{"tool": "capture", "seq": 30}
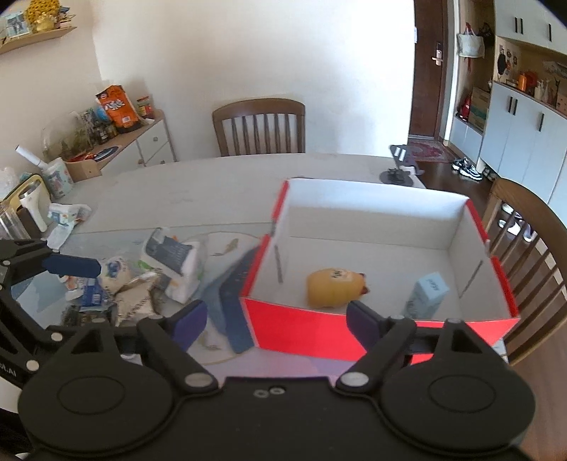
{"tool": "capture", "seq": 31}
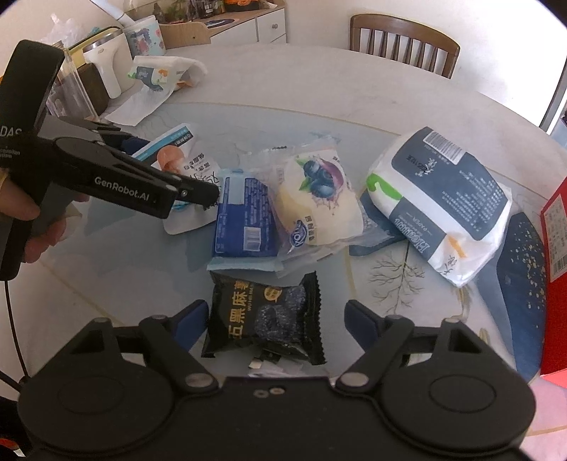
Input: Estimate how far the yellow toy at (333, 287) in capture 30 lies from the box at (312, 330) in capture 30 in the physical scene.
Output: approximately 83 mm
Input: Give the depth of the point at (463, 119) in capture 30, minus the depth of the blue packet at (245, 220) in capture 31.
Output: 1880 mm
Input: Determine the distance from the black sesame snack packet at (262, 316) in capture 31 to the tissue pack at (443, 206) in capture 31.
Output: approximately 150 mm
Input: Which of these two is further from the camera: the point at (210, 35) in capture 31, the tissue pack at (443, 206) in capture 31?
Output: the point at (210, 35) in capture 31
